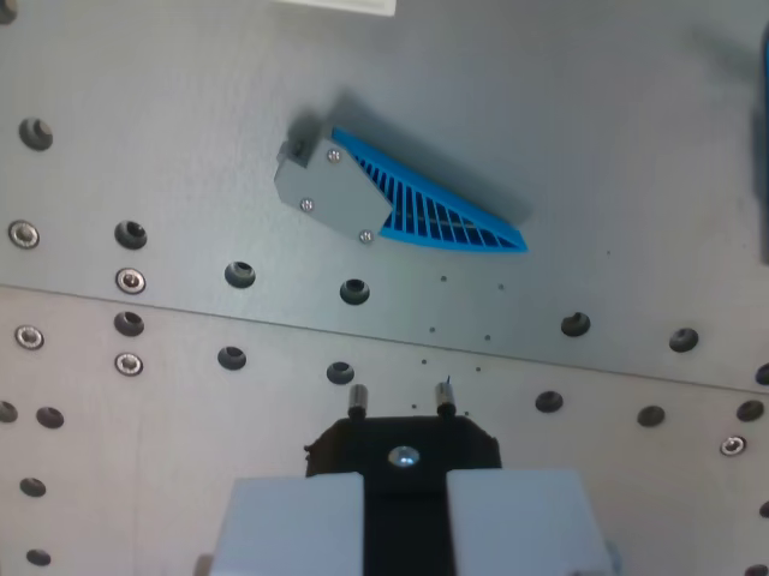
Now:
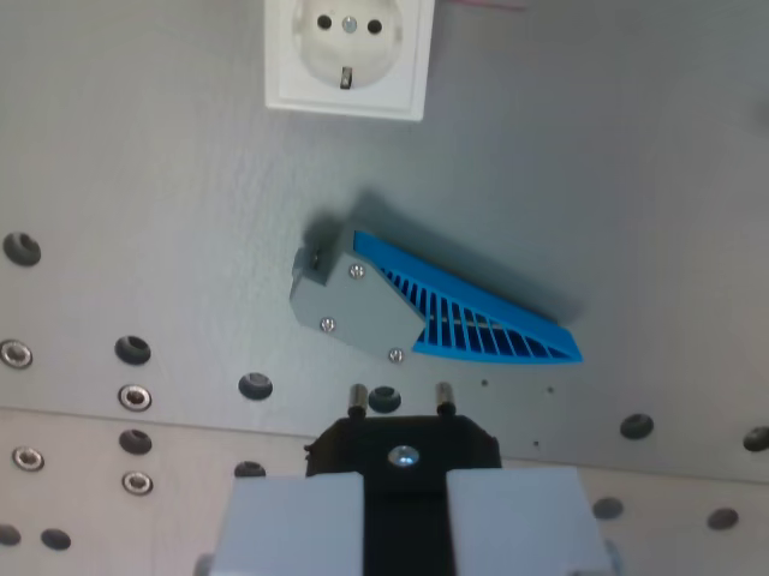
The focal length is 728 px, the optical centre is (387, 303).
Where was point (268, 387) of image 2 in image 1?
[251, 275]
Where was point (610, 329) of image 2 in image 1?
[555, 231]
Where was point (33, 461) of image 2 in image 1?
[33, 340]
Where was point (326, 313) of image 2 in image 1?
[306, 194]
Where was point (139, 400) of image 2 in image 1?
[135, 283]
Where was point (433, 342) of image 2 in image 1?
[398, 228]
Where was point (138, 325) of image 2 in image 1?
[135, 211]
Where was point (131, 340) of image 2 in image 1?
[129, 225]
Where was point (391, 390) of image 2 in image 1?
[361, 284]
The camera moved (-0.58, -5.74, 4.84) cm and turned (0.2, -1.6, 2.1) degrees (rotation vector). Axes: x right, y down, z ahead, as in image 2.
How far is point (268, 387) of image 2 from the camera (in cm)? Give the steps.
Same point in image 1: (251, 275)
Lens distortion: small
Corrected for the turn = (251, 275) rotated by (-0.2, 1.6, -2.1) degrees = (271, 282)
Disparity in y = 282 − 387 = -105 px
Pixels from centre = 282 − 303 = -21 px
Depth = (focal length × move down − pixels from centre × move ahead) ÷ disparity = (728 × (-5.74) − (-21) × 4.84) ÷ (-105) = (-4178.72 − (-101.64)) ÷ (-105) = -4077.08 ÷ (-105) = 38.8 cm
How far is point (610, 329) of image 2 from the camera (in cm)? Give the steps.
Same point in image 1: (555, 231)
Lens distortion: small
Corrected for the turn = (555, 231) rotated by (-0.2, 1.6, -2.1) degrees = (574, 227)
Disparity in y = 227 − 329 = -102 px
Pixels from centre = 227 − 303 = -76 px
Depth = (focal length × move down − pixels from centre × move ahead) ÷ disparity = (728 × (-5.74) − (-76) × 4.84) ÷ (-102) = (-4178.72 − (-367.84)) ÷ (-102) = -3810.88 ÷ (-102) = 37.4 cm
